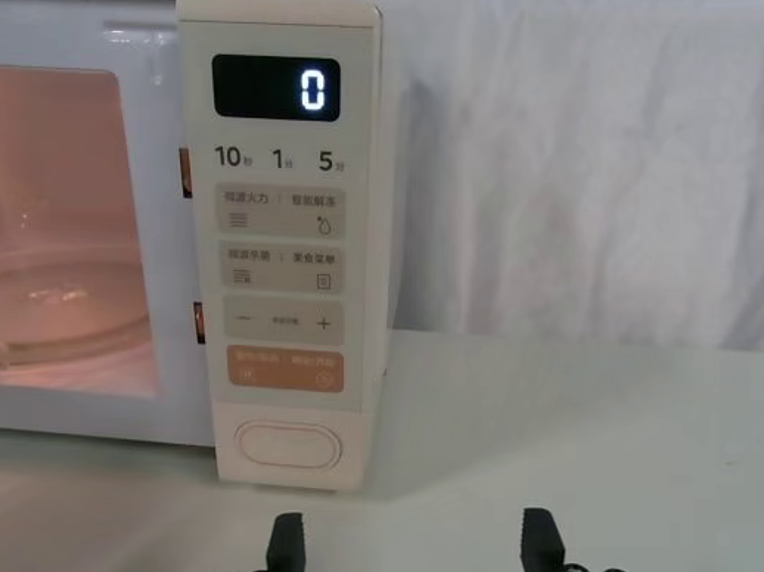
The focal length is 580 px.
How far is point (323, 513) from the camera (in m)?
0.32
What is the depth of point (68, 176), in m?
0.54
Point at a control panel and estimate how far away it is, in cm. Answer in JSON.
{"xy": [289, 447], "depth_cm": 30.8}
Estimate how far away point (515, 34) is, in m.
0.52
